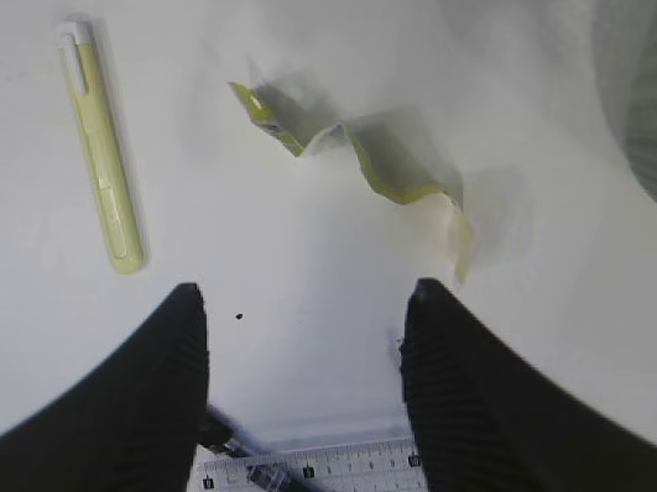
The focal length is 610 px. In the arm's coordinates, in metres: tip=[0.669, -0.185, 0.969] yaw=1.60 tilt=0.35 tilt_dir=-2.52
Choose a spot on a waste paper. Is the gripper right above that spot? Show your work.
Waste paper: at (354, 146)
Spot straight below the gripper: (364, 179)
Gap right in the image ~ -0.005 m
Gap up in the image ~ 0.015 m
Image right, in the arm's axes = (cos(yaw), sin(yaw)) = (cos(1.60), sin(1.60)) = (-0.029, 1.000)
Image up, in the arm's axes = (-sin(yaw), cos(yaw)) = (-1.000, -0.029)
Move = gap right * image right + gap up * image up = -0.005 * (-0.029, 1.000) + 0.015 * (-1.000, -0.029) = (-0.015, -0.005) m
Target = tip + move = (0.669, -0.185) + (-0.015, -0.005) = (0.654, -0.190) m
Length of the move = sqrt((-0.015)**2 + (-0.005)**2) = 0.016 m
Lined up (within 0.02 m)? 0.016 < 0.02, so yes
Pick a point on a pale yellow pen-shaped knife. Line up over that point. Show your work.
Pale yellow pen-shaped knife: at (100, 160)
Spot straight below the gripper: (364, 179)
Gap right in the image ~ -0.134 m
Gap up in the image ~ 0.006 m
Image right, in the arm's axes = (cos(yaw), sin(yaw)) = (cos(1.60), sin(1.60)) = (-0.029, 1.000)
Image up, in the arm's axes = (-sin(yaw), cos(yaw)) = (-1.000, -0.029)
Move = gap right * image right + gap up * image up = -0.134 * (-0.029, 1.000) + 0.006 * (-1.000, -0.029) = (-0.002, -0.134) m
Target = tip + move = (0.669, -0.185) + (-0.002, -0.134) = (0.667, -0.319) m
Length of the move = sqrt((-0.002)**2 + (-0.134)**2) = 0.134 m
Lined up to begin with (within 0.02 m)? 0.134 >= 0.02, so no
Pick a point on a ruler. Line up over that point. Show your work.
Ruler: at (317, 466)
Spot straight below the gripper: (364, 179)
Gap right in the image ~ -0.019 m
Gap up in the image ~ -0.136 m
Image right, in the arm's axes = (cos(yaw), sin(yaw)) = (cos(1.60), sin(1.60)) = (-0.029, 1.000)
Image up, in the arm's axes = (-sin(yaw), cos(yaw)) = (-1.000, -0.029)
Move = gap right * image right + gap up * image up = -0.019 * (-0.029, 1.000) + (-0.136) * (-1.000, -0.029) = (0.137, -0.015) m
Target = tip + move = (0.669, -0.185) + (0.137, -0.015) = (0.806, -0.200) m
Length of the move = sqrt(0.137**2 + (-0.015)**2) = 0.138 m
Lined up to begin with (within 0.02 m)? 0.138 >= 0.02, so no
